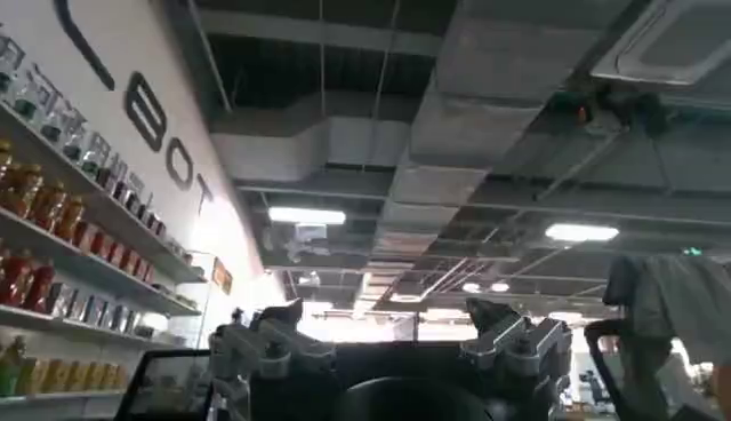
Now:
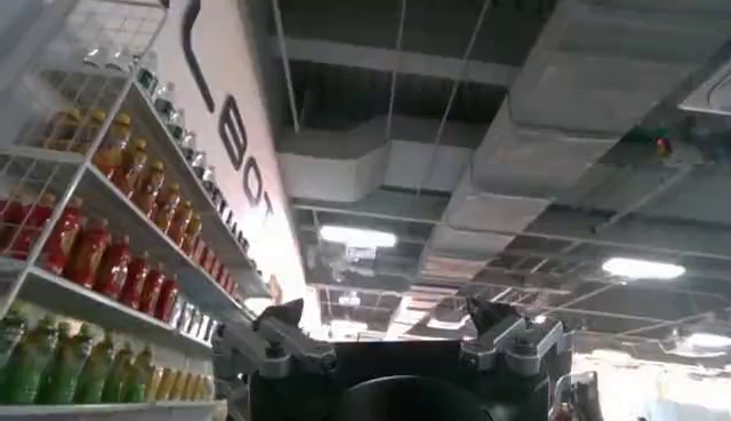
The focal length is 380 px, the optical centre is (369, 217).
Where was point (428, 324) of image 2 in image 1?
[391, 298]
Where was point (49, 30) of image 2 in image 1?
out of view
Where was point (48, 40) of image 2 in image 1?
out of view
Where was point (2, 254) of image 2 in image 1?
out of view
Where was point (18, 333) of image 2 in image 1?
out of view
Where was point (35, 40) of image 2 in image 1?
out of view
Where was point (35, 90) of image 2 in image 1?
out of view
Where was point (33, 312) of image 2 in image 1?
out of view
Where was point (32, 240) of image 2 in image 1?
out of view
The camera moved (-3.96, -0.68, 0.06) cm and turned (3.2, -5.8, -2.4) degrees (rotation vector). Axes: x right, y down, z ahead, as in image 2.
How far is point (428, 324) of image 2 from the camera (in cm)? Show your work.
Same point in image 1: (391, 298)
Lens distortion: small
Corrected for the turn = (391, 298) rotated by (-3.2, 5.8, 2.4) degrees = (427, 323)
Parallax in x = 427 − 428 = -1 px, too small to triangulate
Depth by eye ≈ 433.5 cm
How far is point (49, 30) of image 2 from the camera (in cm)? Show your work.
Same point in image 1: out of view, so can't triangulate
Depth by eye ≈ 80.9 cm
